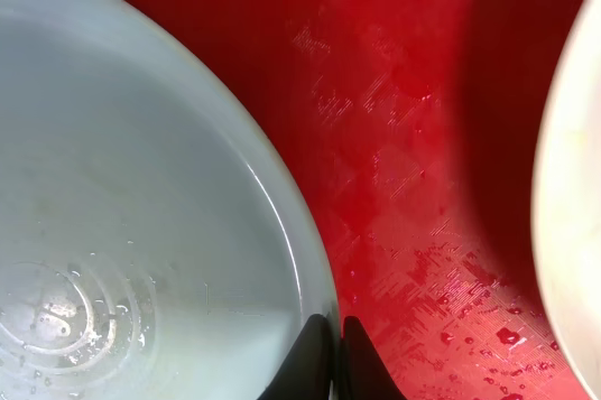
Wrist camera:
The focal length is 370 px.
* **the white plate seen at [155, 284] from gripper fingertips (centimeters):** 6.0
